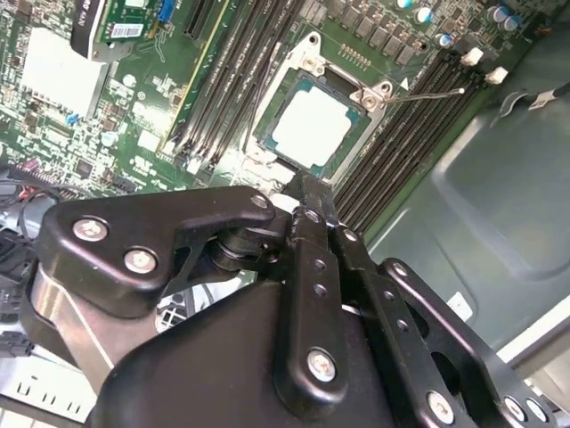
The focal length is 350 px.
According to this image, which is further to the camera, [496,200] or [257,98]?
[257,98]

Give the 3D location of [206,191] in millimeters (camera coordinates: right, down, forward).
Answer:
(-23, -6, 104)

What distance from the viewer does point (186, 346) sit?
6.1cm

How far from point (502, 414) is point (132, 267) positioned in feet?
0.280

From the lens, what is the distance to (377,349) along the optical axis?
0.080 meters

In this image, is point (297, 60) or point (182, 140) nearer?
point (297, 60)

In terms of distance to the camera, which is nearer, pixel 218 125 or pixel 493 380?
pixel 493 380

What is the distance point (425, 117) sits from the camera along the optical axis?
0.787 feet

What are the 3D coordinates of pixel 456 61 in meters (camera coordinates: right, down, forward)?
(0.107, -0.094, 0.217)

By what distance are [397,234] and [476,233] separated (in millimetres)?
74

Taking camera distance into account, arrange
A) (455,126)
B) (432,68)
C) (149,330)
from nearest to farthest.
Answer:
1. (149,330)
2. (432,68)
3. (455,126)

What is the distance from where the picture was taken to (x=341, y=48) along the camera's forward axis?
0.222 meters

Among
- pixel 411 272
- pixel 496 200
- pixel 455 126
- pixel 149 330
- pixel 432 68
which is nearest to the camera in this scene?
pixel 149 330

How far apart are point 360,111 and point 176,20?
13.1 cm

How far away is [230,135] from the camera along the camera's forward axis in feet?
0.818

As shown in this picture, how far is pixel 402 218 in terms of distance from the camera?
0.267m

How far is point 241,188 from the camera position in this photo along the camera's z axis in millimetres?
115

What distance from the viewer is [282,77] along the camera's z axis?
23.1cm

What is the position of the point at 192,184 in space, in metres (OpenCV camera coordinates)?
(-0.070, -0.021, 0.270)

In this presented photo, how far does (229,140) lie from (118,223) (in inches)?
7.25

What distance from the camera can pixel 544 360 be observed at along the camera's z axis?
0.132m

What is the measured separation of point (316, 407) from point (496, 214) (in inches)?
6.79
